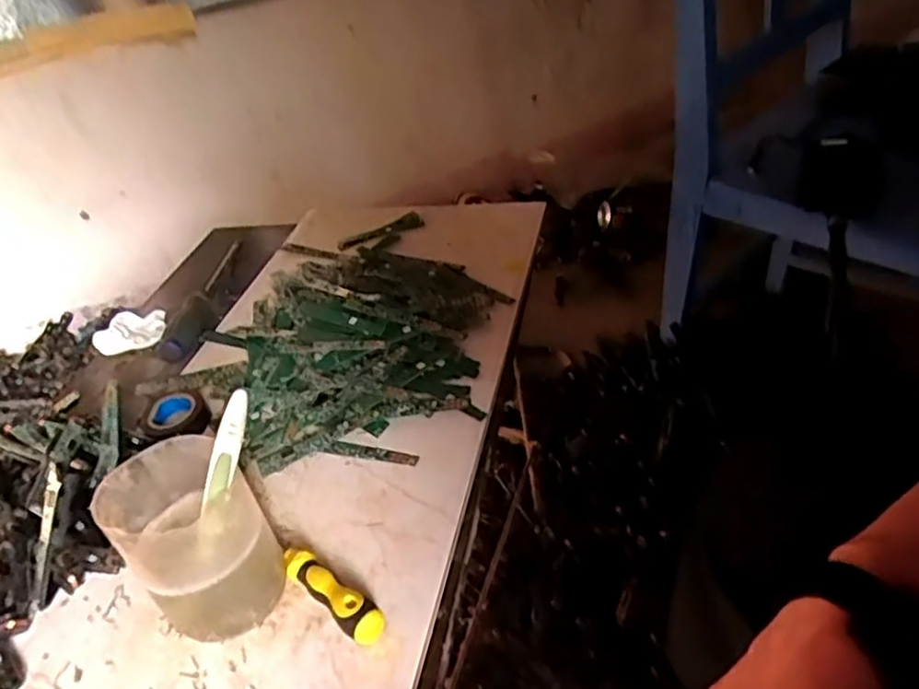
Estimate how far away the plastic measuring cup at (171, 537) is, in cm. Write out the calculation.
Opposite edges: (137, 454), (259, 624)
Real span ≈ 12.6 cm
Span in the image = √((259 − 137)² + (624 − 454)²) = 209 px
Focal length ≈ 690 px
Distance = focal length × real span / span in the image = 690 × 12.6 / 209 = 41.6 cm
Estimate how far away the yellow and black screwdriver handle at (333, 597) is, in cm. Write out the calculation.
Opposite edges: (288, 548), (379, 639)
Real span ≈ 7.9 cm
Span in the image = √((379 − 288)² + (639 − 548)²) = 129 px
Distance = focal length × real span / span in the image = 690 × 7.9 / 129 = 42.3 cm
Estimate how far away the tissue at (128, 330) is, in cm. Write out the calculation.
Opposite edges: (91, 340), (166, 324)
Real span ≈ 8.1 cm
Span in the image = √((166 − 91)² + (340 − 324)²) = 77 px
Distance = focal length × real span / span in the image = 690 × 8.1 / 77 = 72.6 cm
